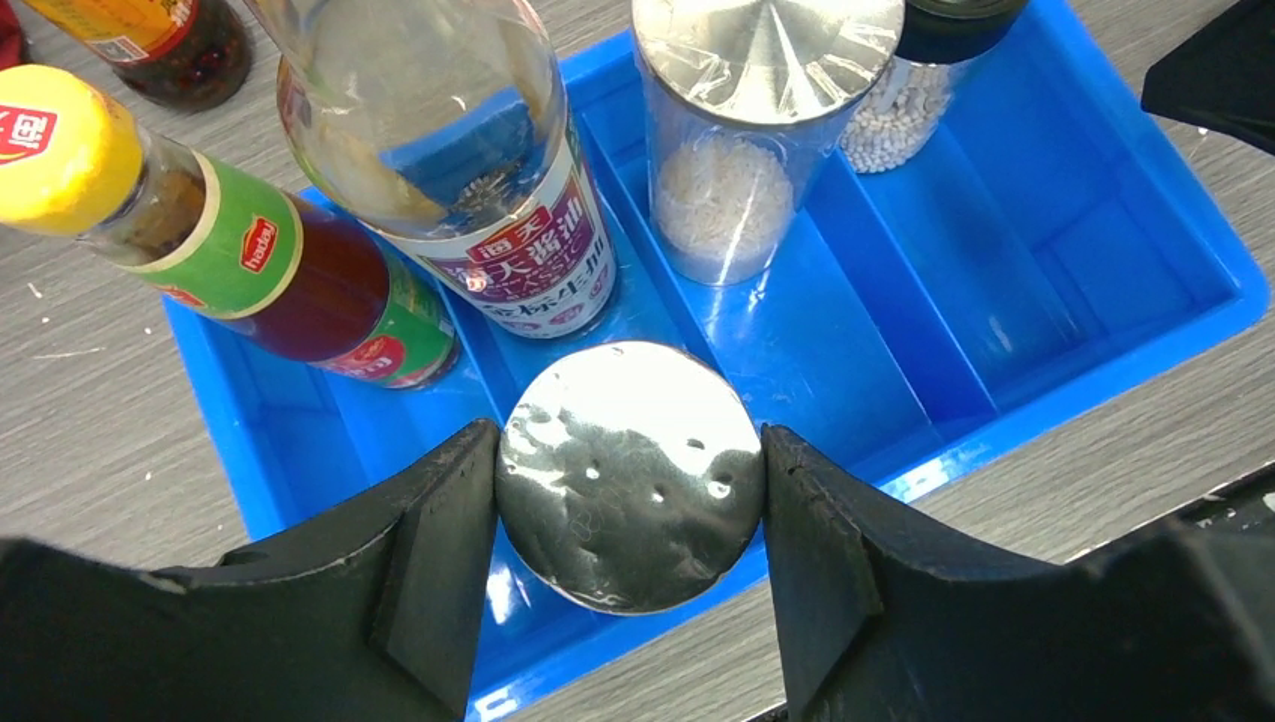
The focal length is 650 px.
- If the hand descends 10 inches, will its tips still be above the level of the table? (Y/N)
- N
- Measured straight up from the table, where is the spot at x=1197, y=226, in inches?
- Its height is 3.4 inches.
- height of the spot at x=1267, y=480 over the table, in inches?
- It's 0.0 inches up.
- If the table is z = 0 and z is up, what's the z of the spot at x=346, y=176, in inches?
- It's 7.1 inches up.
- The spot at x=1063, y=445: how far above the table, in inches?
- Its height is 0.0 inches.
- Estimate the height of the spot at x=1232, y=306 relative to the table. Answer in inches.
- Its height is 3.4 inches.
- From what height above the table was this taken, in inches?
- The camera is at 12.0 inches.
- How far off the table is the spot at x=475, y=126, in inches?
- Its height is 7.2 inches.
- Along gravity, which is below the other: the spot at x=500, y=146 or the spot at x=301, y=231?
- The spot at x=301, y=231 is lower.
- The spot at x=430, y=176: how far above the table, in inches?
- It's 7.0 inches up.
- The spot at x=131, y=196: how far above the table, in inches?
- Its height is 7.2 inches.
